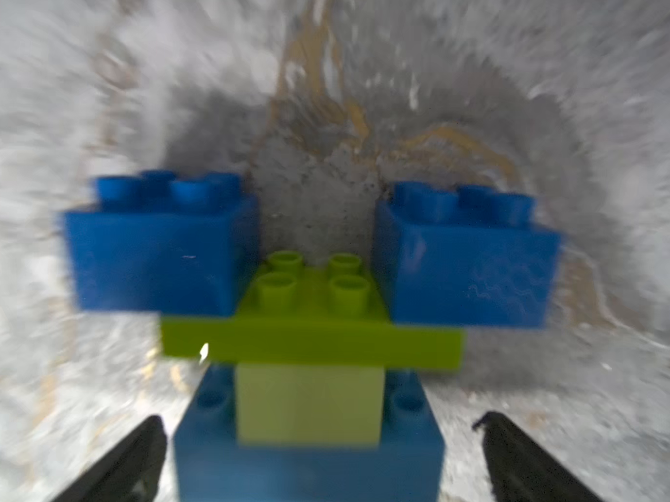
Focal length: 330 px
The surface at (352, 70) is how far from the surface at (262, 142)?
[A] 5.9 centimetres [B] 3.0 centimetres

[B] 3.0 centimetres

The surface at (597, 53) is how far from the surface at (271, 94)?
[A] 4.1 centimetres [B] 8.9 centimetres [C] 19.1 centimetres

[B] 8.9 centimetres

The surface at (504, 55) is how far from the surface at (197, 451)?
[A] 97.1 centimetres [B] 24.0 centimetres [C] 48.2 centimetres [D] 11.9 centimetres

[D] 11.9 centimetres

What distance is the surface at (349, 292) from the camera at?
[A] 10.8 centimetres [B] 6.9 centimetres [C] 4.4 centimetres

[B] 6.9 centimetres

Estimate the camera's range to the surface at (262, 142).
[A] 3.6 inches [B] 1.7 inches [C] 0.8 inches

[A] 3.6 inches

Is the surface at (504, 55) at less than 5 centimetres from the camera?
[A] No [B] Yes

[A] No

